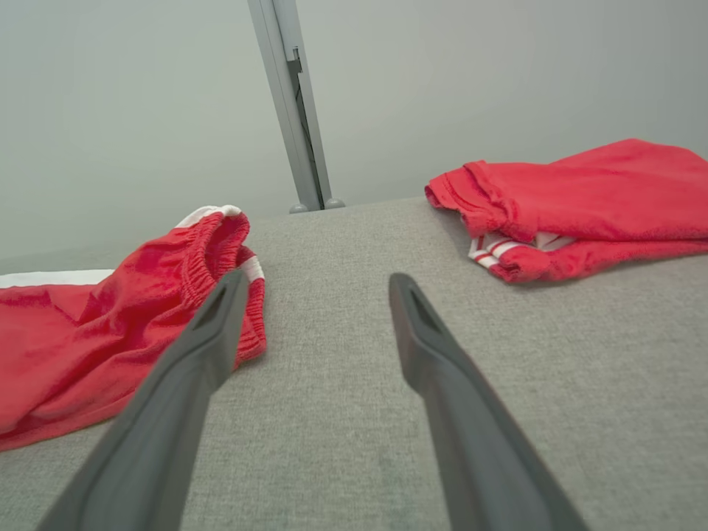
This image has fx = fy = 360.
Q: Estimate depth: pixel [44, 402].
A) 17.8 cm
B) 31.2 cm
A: A) 17.8 cm
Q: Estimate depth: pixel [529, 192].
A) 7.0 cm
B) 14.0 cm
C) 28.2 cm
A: C) 28.2 cm
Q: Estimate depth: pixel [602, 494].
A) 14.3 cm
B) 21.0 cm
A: A) 14.3 cm
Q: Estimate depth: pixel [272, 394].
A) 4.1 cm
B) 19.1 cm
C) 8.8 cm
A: B) 19.1 cm
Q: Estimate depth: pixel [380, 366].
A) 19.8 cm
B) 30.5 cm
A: A) 19.8 cm
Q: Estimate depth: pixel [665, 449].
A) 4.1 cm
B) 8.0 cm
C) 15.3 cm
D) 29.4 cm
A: C) 15.3 cm
